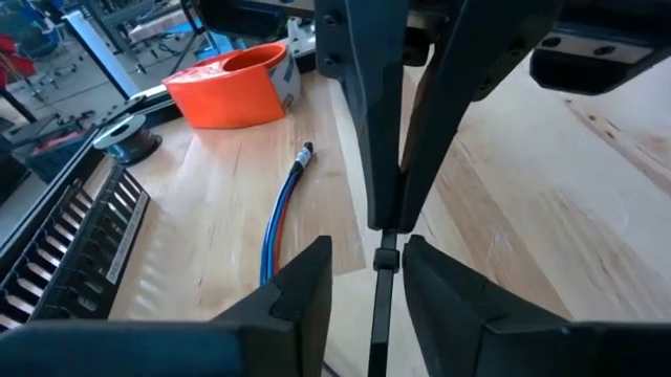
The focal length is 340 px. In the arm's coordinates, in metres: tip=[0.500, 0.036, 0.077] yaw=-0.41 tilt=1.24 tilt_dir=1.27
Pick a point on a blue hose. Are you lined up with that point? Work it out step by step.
Blue hose: at (275, 219)
Where the gripper would land if it went straight down: (414, 359)
Offset right in the image: about -0.085 m
Offset up in the image: about 0.111 m
Image right, in the arm's axes = (cos(yaw), sin(yaw)) = (cos(-0.41), sin(-0.41)) = (0.917, -0.399)
Image up, in the arm's axes = (-sin(yaw), cos(yaw)) = (0.399, 0.917)
Move = offset right * image right + offset up * image up = -0.085 * (0.917, -0.399) + 0.111 * (0.399, 0.917) = (-0.034, 0.136) m
Goal = tip + move = (0.500, 0.036) + (-0.034, 0.136) = (0.466, 0.172) m
Length of the move = sqrt((-0.034)^2 + 0.136^2) = 0.140 m
Lined up (within 0.02 m)? 0.140 >= 0.02, so no
